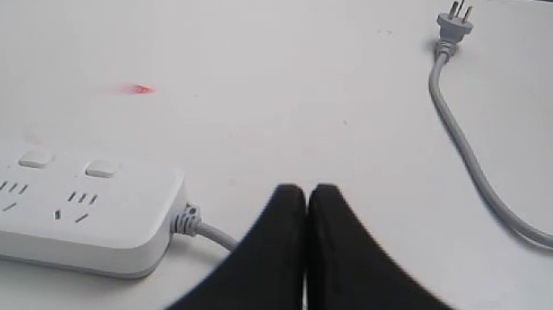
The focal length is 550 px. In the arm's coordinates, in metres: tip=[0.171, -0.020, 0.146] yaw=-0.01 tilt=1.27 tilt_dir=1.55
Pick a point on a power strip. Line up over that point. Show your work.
Power strip: pixel (80, 211)
Going straight down, the gripper lands: below the image
Gap right in the image ≈ -0.111 m
Gap up in the image ≈ 0.128 m
Image right, in the arm's axes = (cos(yaw), sin(yaw)) = (cos(-0.01), sin(-0.01)) = (1.000, -0.010)
Image up, in the arm's axes = (-sin(yaw), cos(yaw)) = (0.010, 1.000)
Move = gap right × image right + gap up × image up = -0.111 × (1.000, -0.010) + 0.128 × (0.010, 1.000) = (-0.110, 0.129) m
Target = tip + move = (0.171, -0.020) + (-0.110, 0.129) = (0.061, 0.109) m
Length of the move = √((-0.110)² + 0.129²) = 0.170 m
Lined up before the move (within 0.02 m)? 0.170 ≥ 0.02, so no
